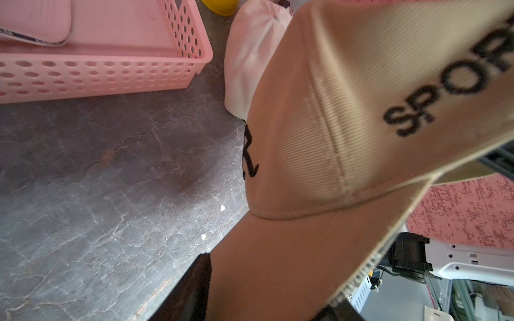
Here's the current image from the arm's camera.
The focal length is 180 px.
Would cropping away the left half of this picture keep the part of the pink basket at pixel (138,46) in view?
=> No
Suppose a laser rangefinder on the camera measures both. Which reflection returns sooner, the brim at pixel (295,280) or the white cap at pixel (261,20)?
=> The brim
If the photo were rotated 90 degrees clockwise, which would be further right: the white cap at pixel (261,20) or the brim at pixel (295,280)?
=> The white cap
